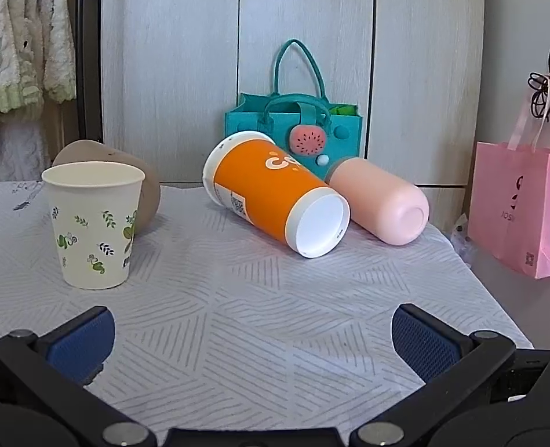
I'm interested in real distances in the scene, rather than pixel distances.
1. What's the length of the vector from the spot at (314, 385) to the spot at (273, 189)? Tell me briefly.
~0.184 meters
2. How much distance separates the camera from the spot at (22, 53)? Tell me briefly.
Around 0.757 meters.
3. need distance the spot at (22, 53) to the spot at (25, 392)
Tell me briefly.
I get 0.940 meters.
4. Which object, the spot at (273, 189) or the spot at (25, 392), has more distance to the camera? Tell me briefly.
The spot at (273, 189).
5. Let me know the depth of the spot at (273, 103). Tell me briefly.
The spot at (273, 103) sits about 0.868 meters away.
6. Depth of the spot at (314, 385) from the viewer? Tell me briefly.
Depth: 0.220 meters.
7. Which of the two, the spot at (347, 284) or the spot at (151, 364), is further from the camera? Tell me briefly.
It would be the spot at (347, 284).
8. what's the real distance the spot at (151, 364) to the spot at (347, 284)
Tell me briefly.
It comes to 0.162 meters.
